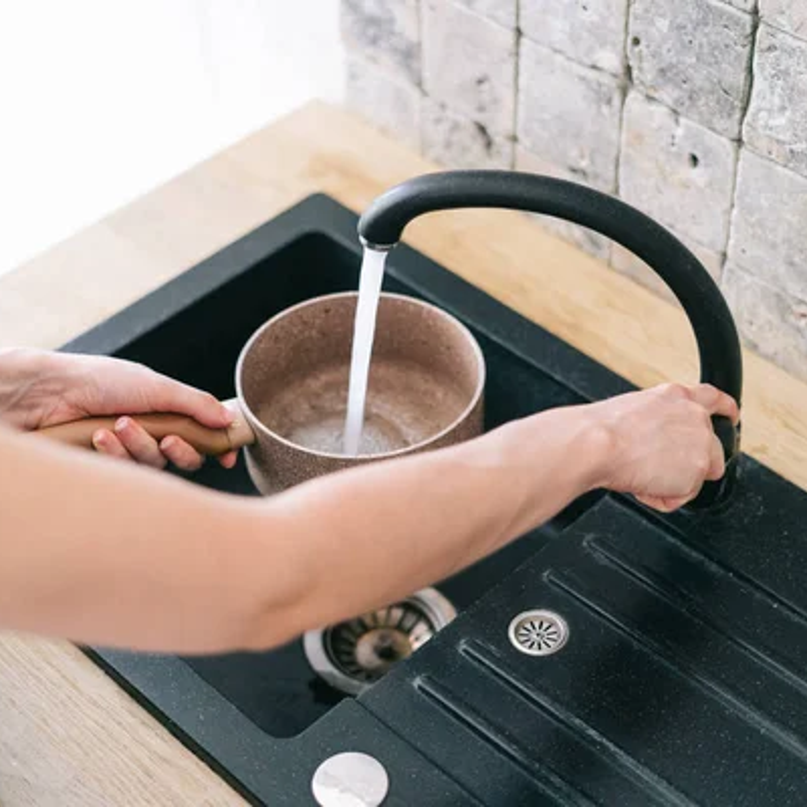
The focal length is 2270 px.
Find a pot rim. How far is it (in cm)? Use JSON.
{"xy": [360, 456], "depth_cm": 144.1}
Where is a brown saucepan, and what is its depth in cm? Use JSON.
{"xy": [317, 390], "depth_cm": 163.0}
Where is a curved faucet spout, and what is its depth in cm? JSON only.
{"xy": [606, 224], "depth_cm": 138.4}
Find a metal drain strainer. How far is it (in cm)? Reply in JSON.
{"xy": [376, 640], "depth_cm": 163.9}
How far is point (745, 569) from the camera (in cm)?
145.0
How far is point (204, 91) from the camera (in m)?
2.021
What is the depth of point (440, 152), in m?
1.764
